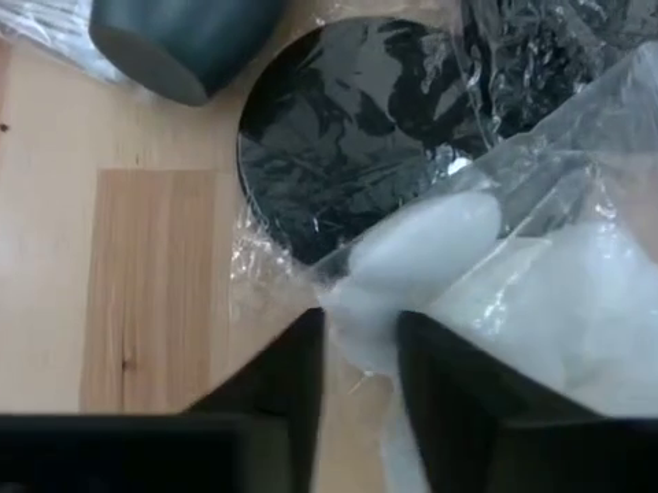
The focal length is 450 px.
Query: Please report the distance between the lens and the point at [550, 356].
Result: 0.106 meters.
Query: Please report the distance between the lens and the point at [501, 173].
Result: 0.117 meters.
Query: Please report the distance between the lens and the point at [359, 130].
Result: 0.123 meters.
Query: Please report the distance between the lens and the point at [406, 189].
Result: 0.120 meters.
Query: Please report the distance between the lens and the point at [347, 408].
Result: 0.123 meters.
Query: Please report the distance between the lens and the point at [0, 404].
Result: 0.128 meters.
